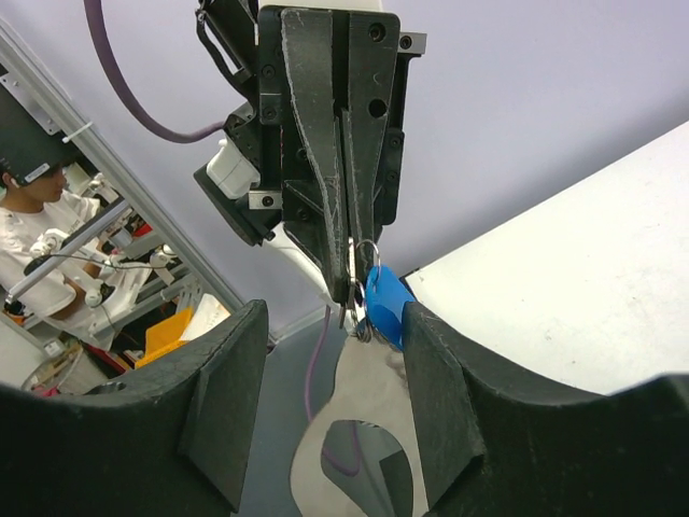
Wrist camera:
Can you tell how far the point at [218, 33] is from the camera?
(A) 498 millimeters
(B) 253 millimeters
B
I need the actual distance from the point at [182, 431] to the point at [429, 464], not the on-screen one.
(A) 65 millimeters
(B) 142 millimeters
A
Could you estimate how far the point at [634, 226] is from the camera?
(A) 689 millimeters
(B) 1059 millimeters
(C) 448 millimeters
A
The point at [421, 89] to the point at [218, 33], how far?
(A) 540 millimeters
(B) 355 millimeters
A
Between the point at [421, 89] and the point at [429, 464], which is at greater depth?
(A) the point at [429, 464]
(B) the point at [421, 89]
B
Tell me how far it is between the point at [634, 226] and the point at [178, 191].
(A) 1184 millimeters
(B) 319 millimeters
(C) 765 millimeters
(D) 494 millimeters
C
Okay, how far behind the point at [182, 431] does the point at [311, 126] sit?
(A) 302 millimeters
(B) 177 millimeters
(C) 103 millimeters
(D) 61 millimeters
C
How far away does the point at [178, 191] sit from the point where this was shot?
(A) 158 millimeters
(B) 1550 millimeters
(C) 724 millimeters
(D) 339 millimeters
C
